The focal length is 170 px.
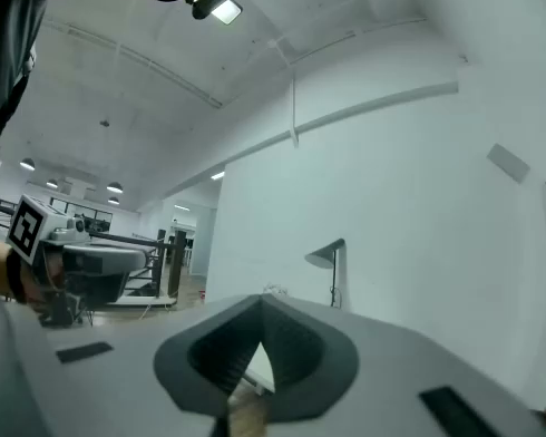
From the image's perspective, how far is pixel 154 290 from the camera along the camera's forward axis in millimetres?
2484

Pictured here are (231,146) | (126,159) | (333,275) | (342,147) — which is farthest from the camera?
(126,159)

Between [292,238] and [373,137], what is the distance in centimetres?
84.9

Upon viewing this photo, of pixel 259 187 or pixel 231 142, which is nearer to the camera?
pixel 259 187

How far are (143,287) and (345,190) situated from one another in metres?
3.756

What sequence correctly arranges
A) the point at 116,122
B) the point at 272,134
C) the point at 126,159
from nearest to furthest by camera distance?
the point at 272,134 < the point at 116,122 < the point at 126,159

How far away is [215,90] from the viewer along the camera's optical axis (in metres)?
2.255

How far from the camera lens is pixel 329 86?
1144 millimetres

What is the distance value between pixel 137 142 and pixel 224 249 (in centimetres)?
442.1

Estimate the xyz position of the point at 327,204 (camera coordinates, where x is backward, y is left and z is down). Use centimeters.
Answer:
(-104.7, -34.5, -8.7)

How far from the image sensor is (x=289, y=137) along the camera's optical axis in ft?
4.571

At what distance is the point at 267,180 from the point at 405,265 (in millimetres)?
1165

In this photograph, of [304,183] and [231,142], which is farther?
[231,142]

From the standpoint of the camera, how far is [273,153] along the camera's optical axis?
4.842 feet

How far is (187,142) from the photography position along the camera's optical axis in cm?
327.2

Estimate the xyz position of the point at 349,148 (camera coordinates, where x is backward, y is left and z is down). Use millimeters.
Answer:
(-1016, -510, -455)

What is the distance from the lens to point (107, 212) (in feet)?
16.303

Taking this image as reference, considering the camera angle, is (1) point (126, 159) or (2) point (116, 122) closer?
(2) point (116, 122)

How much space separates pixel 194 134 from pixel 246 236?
115.90 inches

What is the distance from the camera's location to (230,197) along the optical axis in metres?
1.764

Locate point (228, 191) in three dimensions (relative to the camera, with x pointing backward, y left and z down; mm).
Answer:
(-1811, 491, -306)

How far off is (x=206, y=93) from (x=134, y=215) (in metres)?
5.790

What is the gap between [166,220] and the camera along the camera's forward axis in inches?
166.92
